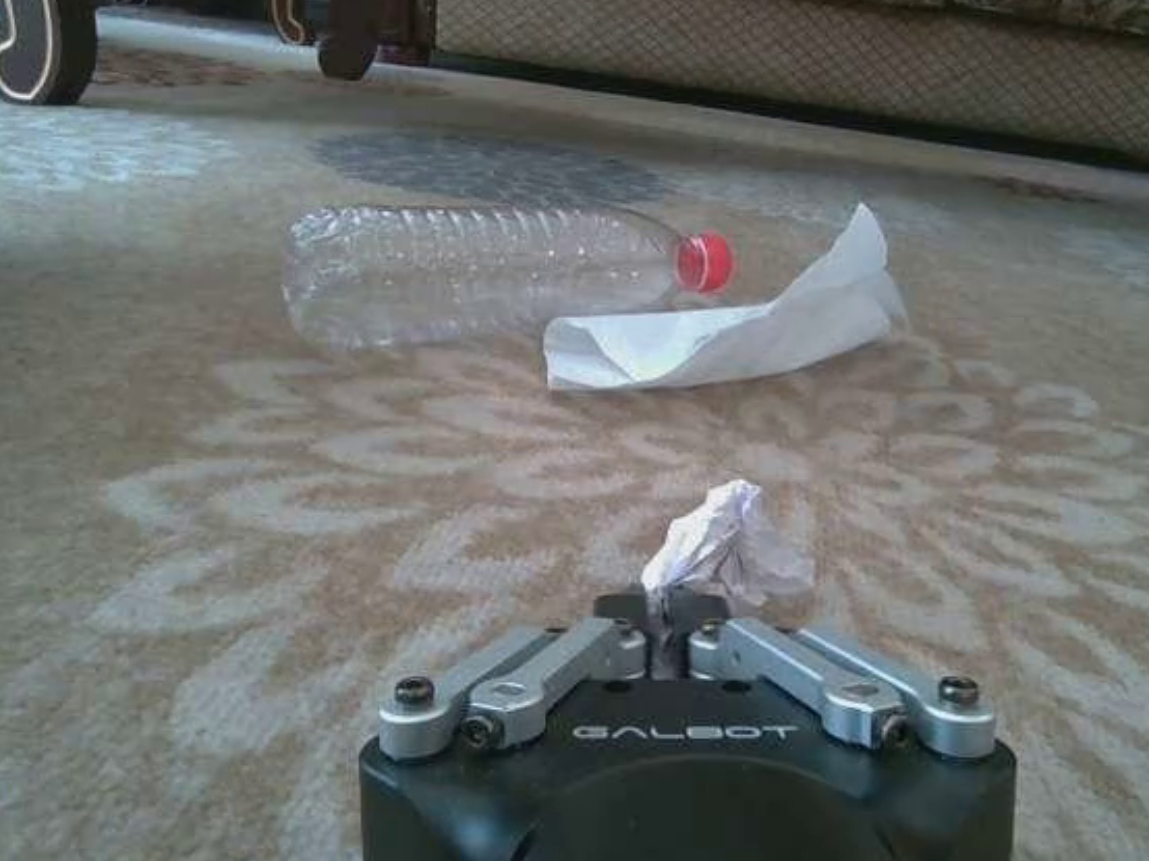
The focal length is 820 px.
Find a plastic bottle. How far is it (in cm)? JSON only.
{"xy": [380, 276], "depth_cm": 36.1}
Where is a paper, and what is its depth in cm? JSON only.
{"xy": [841, 303], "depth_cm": 39.7}
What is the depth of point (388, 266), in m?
0.36
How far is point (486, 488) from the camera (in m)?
0.28
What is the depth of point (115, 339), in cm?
34.9
